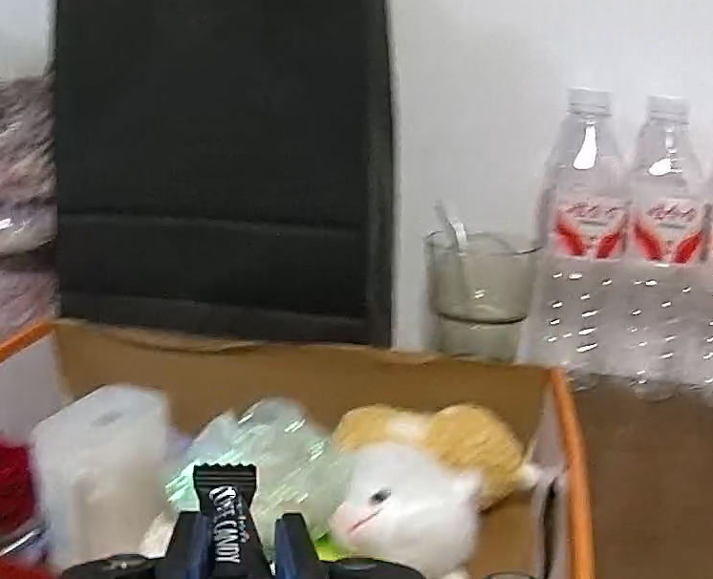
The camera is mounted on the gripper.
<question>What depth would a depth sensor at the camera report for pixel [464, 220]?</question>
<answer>About 583 mm</answer>
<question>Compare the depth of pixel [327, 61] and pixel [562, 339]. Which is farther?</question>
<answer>Pixel [562, 339]</answer>
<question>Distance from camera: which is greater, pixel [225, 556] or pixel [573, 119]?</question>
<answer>Pixel [573, 119]</answer>
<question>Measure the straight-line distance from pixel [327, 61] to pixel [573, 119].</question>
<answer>About 194 mm</answer>
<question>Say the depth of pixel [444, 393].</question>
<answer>About 411 mm</answer>
